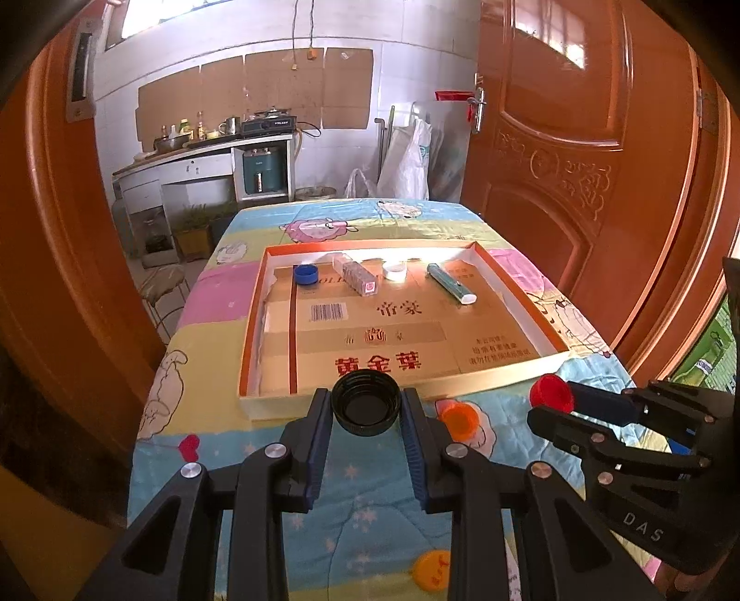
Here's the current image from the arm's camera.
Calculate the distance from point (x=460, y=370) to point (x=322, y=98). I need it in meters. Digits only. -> 2.063
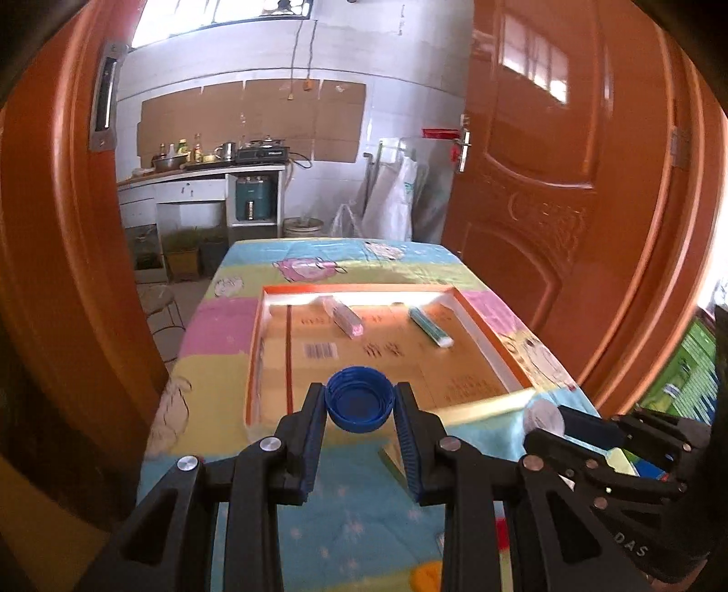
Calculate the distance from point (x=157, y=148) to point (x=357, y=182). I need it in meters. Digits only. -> 1.651
